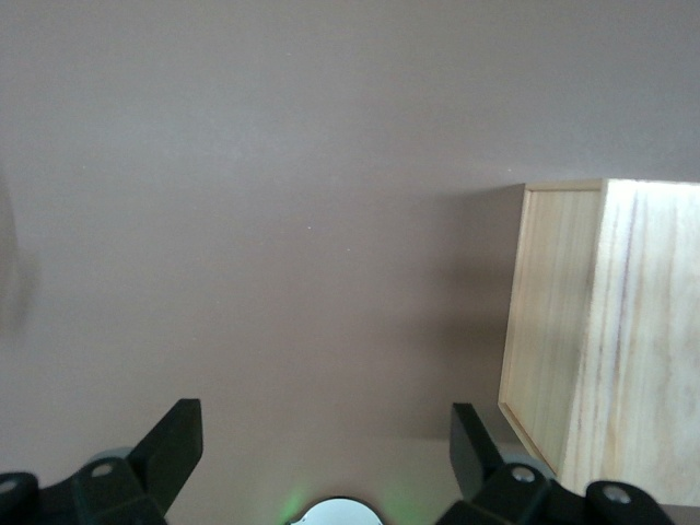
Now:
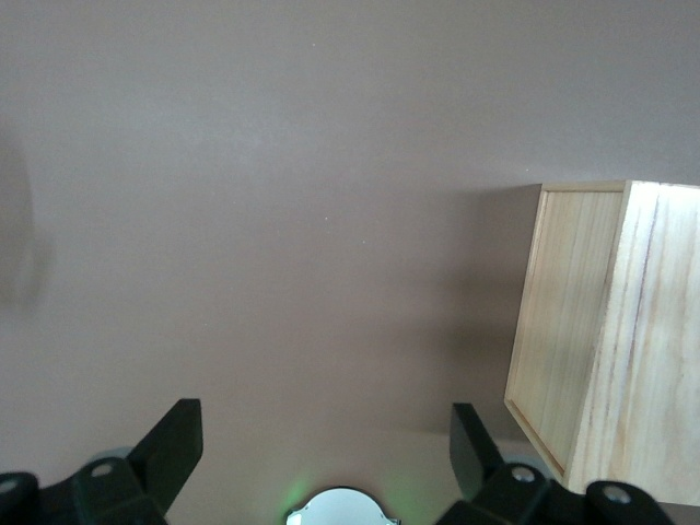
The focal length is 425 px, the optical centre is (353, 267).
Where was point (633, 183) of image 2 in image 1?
[610, 181]
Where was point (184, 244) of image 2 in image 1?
[169, 259]
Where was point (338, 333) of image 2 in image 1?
[327, 342]
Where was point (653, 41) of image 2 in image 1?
[630, 35]
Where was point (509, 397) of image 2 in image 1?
[502, 400]
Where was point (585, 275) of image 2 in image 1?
[569, 275]
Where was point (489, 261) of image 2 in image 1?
[476, 264]
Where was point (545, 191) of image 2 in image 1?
[528, 191]
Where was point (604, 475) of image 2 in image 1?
[596, 477]
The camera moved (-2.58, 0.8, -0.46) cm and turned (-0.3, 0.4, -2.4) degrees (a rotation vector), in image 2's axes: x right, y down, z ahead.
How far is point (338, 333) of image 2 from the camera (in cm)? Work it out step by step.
Same point in image 1: (327, 342)
Lens distortion: small
Corrected for the turn = (327, 342) rotated by (0.3, -0.4, 2.4) degrees = (321, 339)
Parallax in x = 321 - 338 = -17 px
Pixels from centre = 321 - 353 = -32 px
Depth = (focal length * move right - pixels from centre * move ahead) / parallax = (425 * (-2.58) - (-32) * (-0.46)) / (-17) = (-1096.5 - 14.72) / (-17) = -1111.22 / (-17) = 65.4 cm
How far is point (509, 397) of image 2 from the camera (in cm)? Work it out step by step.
Same point in image 1: (502, 400)
Lens distortion: small
Corrected for the turn = (502, 400) rotated by (0.3, -0.4, 2.4) degrees = (493, 403)
Parallax in x = 493 - 509 = -16 px
Pixels from centre = 493 - 353 = 140 px
Depth = (focal length * move right - pixels from centre * move ahead) / parallax = (425 * (-2.58) - 140 * (-0.46)) / (-16) = (-1096.5 - (-64.4)) / (-16) = -1032.1 / (-16) = 64.5 cm
